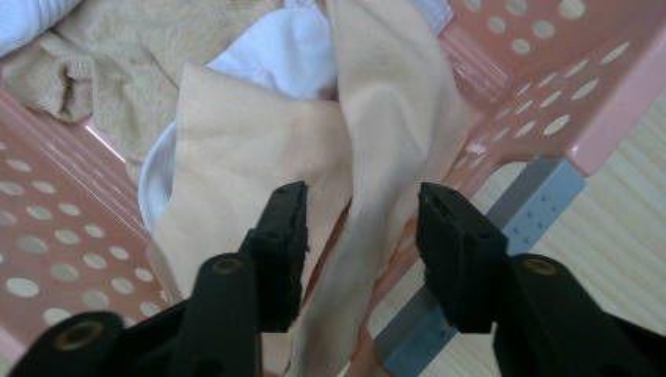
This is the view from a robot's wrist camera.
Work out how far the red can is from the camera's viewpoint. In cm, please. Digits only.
Not in the image

Point to the grey handle, then give the depth in cm.
column 541, row 192, 9.5 centimeters

Would you say the spot at column 578, row 186 lies more than 4.6 centimeters from where the camera is?
Yes

What depth would a depth sensor at the camera report for the spot at column 561, row 278? In cm, please. Digits only.
6.1

